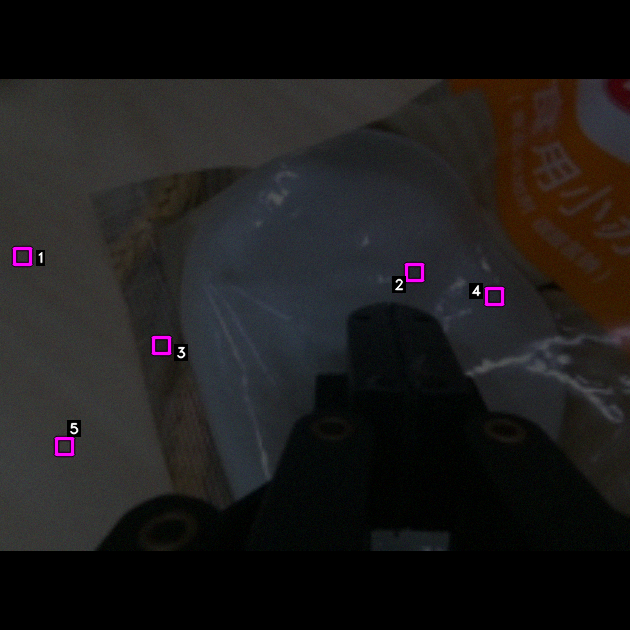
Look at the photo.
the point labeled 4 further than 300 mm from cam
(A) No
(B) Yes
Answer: A
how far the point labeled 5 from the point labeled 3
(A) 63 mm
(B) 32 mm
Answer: B
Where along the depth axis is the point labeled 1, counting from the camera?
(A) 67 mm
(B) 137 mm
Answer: B
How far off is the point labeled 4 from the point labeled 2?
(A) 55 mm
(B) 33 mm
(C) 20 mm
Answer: C
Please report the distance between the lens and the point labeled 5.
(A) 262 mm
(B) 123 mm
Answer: B
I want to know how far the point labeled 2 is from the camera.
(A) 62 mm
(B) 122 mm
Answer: B
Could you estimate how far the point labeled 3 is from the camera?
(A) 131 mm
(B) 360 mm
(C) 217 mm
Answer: A
